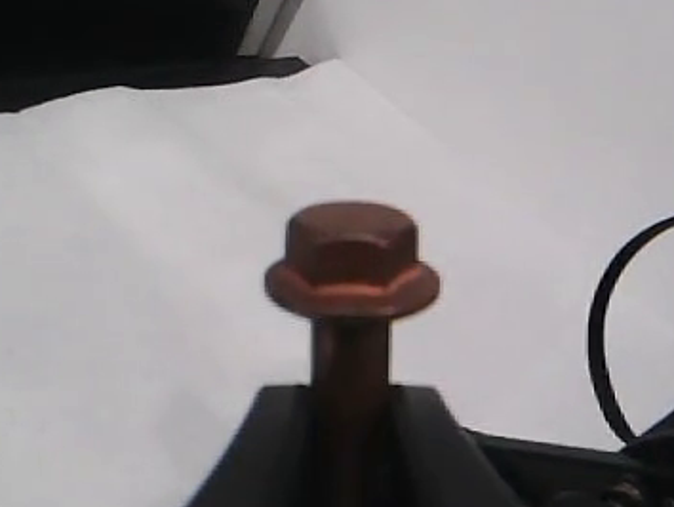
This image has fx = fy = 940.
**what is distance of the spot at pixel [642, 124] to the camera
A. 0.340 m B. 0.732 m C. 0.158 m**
B

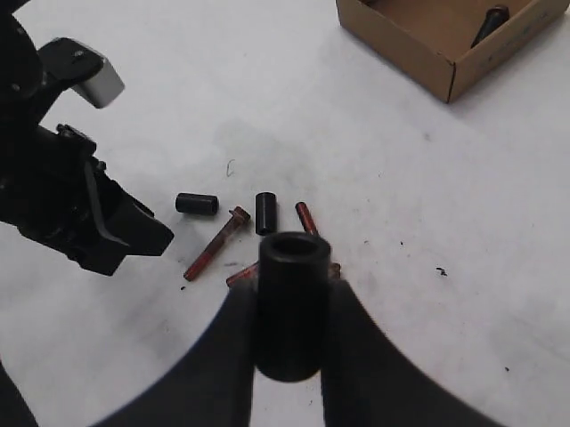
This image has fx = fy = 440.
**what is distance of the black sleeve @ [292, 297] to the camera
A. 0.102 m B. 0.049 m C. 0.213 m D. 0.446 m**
A

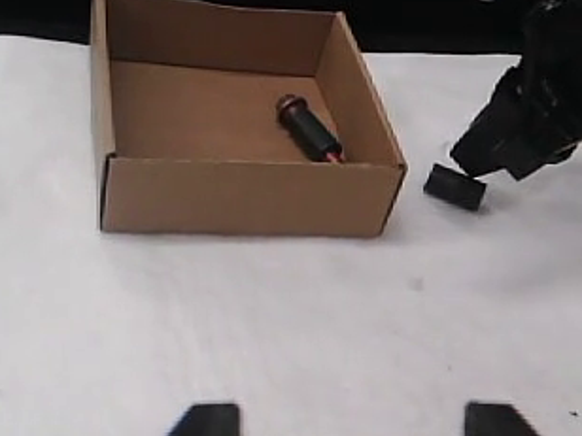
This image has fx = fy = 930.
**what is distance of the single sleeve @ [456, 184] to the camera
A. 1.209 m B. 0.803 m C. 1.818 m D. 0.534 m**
D

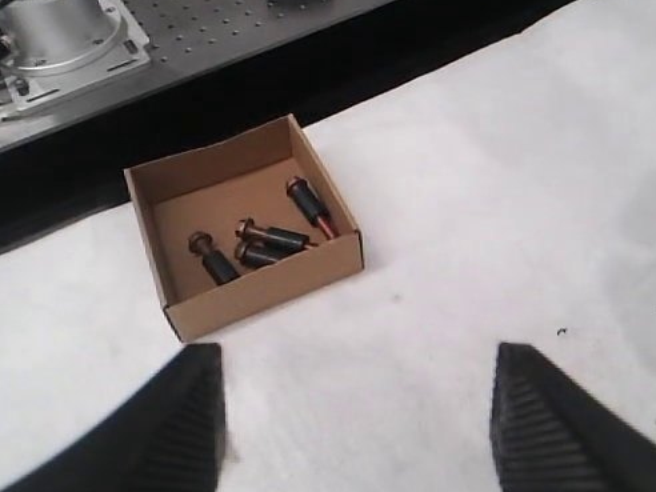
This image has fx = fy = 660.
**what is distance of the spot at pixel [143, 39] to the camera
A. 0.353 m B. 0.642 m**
B

